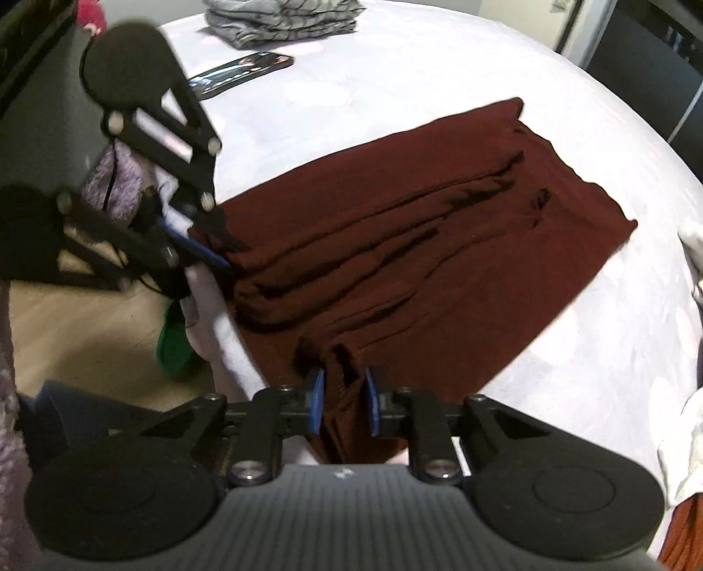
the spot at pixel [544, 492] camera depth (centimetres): 4.5
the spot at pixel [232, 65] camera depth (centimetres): 35.4
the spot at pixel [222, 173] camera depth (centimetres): 24.7
